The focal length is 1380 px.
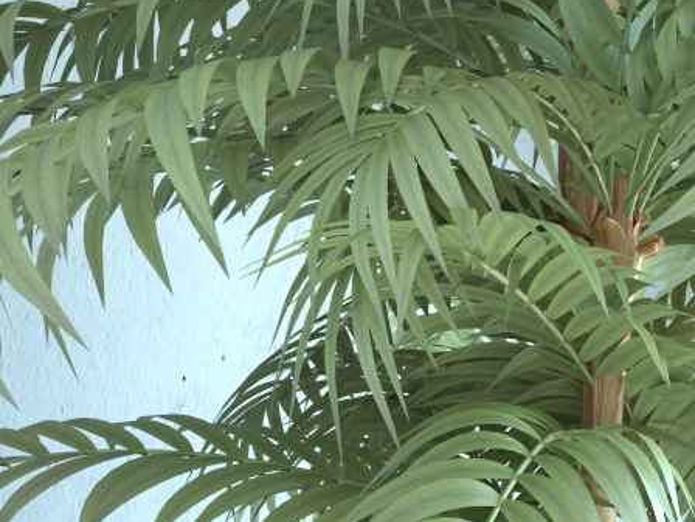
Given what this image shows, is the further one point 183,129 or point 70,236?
point 70,236

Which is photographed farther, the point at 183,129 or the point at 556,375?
the point at 556,375

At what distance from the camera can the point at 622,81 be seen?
2.71ft

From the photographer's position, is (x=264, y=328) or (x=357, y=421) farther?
(x=264, y=328)

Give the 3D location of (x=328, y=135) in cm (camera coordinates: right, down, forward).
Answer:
(-1, -6, 65)

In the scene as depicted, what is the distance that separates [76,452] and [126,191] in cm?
19

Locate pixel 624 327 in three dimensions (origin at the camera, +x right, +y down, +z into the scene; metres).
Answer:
(0.16, 0.04, 0.77)

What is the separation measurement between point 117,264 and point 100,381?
154 millimetres

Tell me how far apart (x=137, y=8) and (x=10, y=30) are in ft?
0.34

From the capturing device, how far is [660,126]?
0.77m

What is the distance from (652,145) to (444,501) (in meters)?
0.26

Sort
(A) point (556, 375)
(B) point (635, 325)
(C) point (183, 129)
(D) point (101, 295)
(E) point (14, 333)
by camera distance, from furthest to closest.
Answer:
1. (E) point (14, 333)
2. (A) point (556, 375)
3. (B) point (635, 325)
4. (D) point (101, 295)
5. (C) point (183, 129)

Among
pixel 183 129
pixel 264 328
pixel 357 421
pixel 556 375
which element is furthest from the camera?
pixel 264 328

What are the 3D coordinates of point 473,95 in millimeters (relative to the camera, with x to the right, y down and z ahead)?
(58, -76, 635)

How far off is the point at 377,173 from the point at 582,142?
8.0 inches

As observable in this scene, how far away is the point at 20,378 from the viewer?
178 cm

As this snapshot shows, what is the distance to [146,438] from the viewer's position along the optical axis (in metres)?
1.86

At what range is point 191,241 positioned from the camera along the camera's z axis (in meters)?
1.88

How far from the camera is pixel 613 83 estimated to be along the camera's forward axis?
82 cm

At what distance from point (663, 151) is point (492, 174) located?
0.10 metres

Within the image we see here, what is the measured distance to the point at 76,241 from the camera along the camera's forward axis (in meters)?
1.81

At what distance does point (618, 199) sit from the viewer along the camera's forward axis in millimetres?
806

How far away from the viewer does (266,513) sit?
6.37 feet
